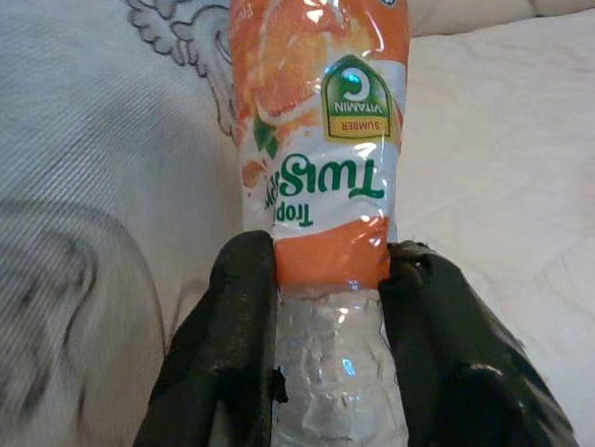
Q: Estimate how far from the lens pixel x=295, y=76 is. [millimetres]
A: Approx. 97mm
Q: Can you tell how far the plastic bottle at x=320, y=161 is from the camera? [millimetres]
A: Approx. 91mm
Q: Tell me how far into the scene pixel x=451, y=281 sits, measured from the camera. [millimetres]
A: Approx. 76mm
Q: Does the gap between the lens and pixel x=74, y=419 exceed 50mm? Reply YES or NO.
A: YES
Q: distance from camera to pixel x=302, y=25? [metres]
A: Approx. 0.10m
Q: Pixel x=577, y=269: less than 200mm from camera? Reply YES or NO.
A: NO
